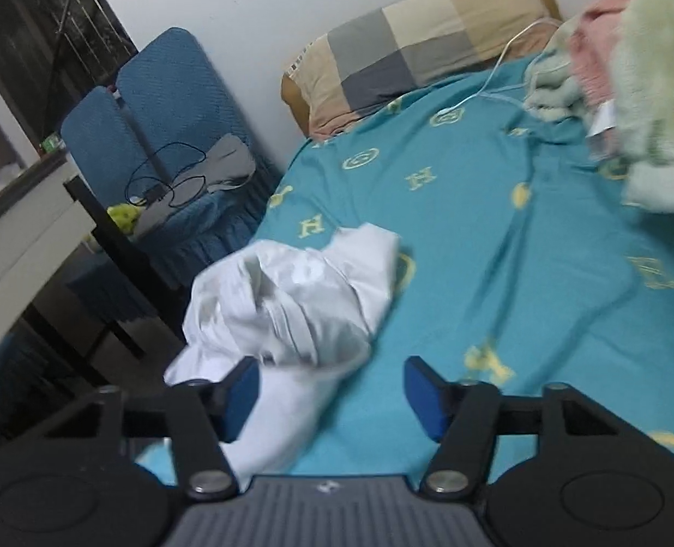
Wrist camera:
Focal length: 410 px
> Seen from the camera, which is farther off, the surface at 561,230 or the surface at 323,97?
The surface at 323,97 is further away.
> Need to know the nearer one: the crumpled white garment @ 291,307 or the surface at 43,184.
The crumpled white garment @ 291,307 is nearer the lens.
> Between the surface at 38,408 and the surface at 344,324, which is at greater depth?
The surface at 38,408 is the more distant one.
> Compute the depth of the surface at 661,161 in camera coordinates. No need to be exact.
Approximately 25 cm.
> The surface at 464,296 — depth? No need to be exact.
About 36 cm.
